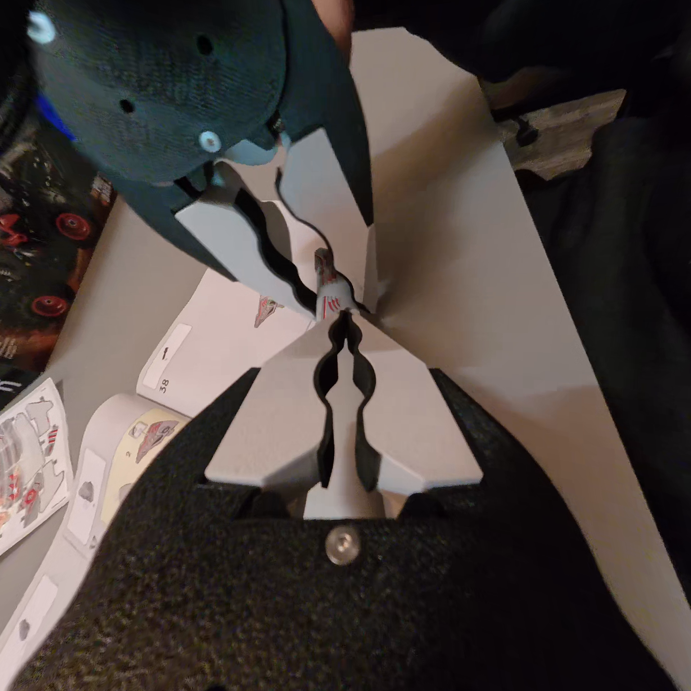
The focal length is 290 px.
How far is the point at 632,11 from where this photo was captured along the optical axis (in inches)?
6.34

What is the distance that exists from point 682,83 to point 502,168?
0.094m

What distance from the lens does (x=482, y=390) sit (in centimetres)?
14.8

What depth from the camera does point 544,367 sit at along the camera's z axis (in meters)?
0.143

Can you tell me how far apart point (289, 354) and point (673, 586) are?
0.523ft

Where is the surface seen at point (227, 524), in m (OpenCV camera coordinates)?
(-0.022, 0.034, 0.055)

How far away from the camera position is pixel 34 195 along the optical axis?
0.288 meters

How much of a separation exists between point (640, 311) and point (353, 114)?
18.3 cm

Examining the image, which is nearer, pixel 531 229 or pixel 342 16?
pixel 342 16

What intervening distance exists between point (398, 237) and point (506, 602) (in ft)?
0.649

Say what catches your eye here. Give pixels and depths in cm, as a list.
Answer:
- open instruction booklet (209, 336): 22.1 cm
- sticker sheet (30, 460): 23.3 cm

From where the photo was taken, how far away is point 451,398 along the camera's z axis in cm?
8.6

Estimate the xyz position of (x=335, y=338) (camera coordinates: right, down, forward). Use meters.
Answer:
(-0.004, -0.003, 0.121)

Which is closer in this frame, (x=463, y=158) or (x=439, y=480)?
(x=439, y=480)

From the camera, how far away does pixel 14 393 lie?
26.8cm

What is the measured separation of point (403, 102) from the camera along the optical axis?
0.263m

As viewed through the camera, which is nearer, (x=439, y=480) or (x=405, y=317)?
(x=439, y=480)

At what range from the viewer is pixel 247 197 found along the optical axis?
125mm
